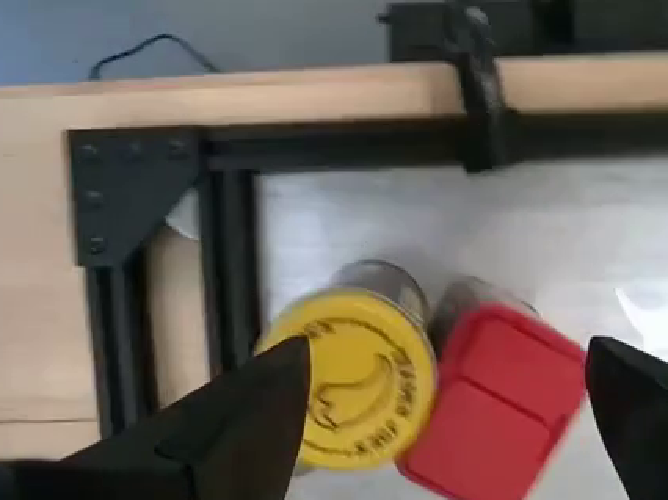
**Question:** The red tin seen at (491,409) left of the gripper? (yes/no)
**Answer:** no

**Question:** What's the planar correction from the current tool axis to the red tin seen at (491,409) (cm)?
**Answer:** right by 1.7 centimeters / down by 4.3 centimeters

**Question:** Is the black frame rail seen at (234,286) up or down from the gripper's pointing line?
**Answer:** down

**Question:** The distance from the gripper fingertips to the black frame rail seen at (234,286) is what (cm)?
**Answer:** ~15.5 centimeters

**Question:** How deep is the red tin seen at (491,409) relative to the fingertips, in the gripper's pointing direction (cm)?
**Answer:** ~4.4 centimeters

